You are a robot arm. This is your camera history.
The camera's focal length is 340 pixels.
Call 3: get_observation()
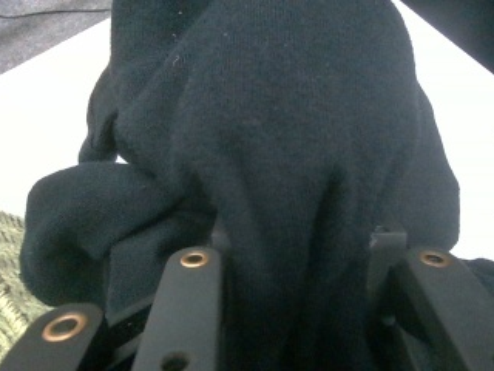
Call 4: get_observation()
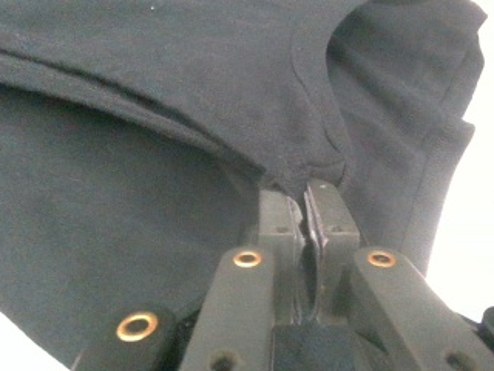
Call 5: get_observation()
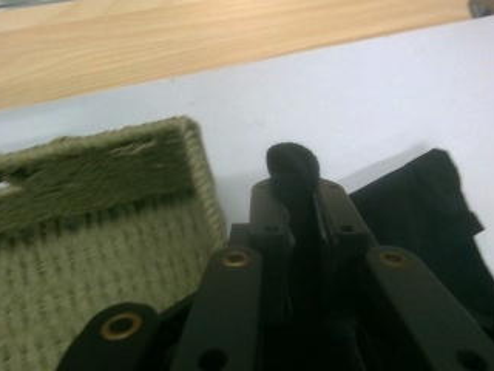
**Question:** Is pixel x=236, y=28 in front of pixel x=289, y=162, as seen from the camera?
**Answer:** no

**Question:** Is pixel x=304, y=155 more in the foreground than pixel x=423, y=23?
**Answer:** yes

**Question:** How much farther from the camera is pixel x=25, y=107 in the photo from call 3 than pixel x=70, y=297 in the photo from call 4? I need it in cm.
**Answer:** 28.7 cm

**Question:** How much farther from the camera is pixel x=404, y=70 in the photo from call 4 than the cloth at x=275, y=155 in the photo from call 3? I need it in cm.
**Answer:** 15.1 cm

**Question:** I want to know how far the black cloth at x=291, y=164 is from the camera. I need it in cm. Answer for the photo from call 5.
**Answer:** 12.4 cm

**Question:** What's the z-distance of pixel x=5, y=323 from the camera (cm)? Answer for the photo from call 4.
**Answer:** 12.4 cm

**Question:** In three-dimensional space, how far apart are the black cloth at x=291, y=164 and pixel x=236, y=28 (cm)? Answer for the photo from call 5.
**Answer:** 23.7 cm

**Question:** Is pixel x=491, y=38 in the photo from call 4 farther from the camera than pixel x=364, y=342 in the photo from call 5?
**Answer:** yes

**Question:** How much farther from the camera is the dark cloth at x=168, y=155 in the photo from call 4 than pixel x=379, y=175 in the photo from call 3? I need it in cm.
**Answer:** 8.2 cm

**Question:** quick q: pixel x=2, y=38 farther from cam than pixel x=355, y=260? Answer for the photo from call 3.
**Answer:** yes

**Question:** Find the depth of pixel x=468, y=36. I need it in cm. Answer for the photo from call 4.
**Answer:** 25.6 cm

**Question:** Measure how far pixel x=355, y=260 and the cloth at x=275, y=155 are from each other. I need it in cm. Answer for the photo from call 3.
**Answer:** 3.1 cm

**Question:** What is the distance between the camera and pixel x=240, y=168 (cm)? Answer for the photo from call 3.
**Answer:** 7.9 cm

